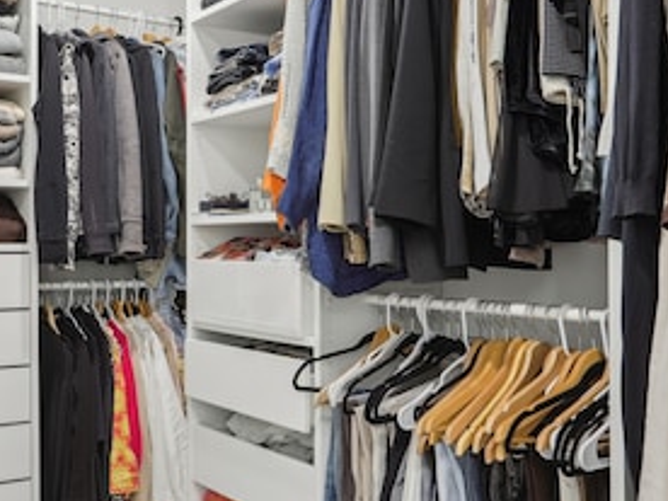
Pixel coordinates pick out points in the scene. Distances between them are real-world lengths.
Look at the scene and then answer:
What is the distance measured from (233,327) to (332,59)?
789 millimetres

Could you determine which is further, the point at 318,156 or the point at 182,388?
the point at 182,388

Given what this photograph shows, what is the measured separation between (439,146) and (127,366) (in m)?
1.39

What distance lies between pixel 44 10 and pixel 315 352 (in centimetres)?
179

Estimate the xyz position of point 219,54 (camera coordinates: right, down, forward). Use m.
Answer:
(-0.35, -0.59, 2.42)

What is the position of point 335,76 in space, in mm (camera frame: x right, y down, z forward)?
(-4, -367, 1747)

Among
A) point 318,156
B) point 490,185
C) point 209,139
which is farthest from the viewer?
point 209,139

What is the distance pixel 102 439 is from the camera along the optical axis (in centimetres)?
245

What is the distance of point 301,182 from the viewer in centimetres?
180

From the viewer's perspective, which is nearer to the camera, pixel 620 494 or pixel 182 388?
pixel 620 494

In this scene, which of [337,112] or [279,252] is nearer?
[337,112]

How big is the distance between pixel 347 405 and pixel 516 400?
15.7 inches

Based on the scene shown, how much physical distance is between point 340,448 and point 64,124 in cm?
131

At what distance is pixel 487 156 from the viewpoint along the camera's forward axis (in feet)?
4.97

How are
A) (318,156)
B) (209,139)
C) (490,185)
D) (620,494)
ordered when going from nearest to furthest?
(620,494) → (490,185) → (318,156) → (209,139)

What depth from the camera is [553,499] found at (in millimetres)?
1547

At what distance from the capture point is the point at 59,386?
97.2 inches

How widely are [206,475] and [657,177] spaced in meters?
1.57

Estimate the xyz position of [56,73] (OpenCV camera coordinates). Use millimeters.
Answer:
(-872, -561, 2456)

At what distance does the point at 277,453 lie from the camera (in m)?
2.07

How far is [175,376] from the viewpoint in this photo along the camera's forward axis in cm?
264

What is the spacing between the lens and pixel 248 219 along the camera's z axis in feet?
7.16

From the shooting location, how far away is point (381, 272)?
184 cm
